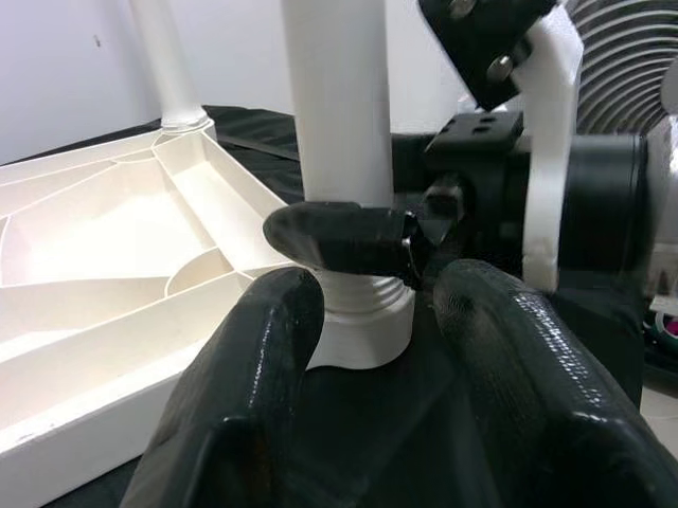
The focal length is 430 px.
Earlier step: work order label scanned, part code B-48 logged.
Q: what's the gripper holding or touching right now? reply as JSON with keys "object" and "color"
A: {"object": "cylindrical post", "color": "white"}
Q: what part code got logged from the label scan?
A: Part code B-48
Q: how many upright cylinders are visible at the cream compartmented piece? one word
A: Two
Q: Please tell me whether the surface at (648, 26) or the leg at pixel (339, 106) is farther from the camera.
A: The surface at (648, 26).
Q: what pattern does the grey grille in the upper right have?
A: It has closely spaced, curved concentric rings.
